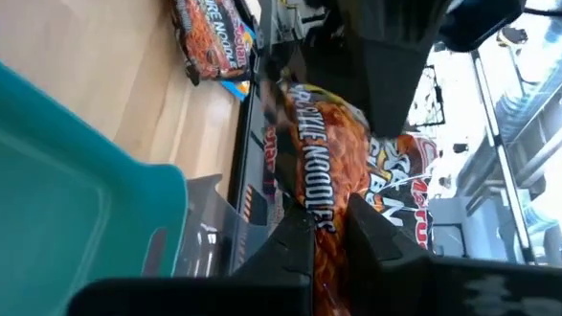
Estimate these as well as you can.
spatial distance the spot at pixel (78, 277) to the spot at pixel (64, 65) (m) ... 0.17
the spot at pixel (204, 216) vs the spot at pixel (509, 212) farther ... spot at pixel (509, 212)
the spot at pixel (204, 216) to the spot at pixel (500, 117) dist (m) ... 4.10
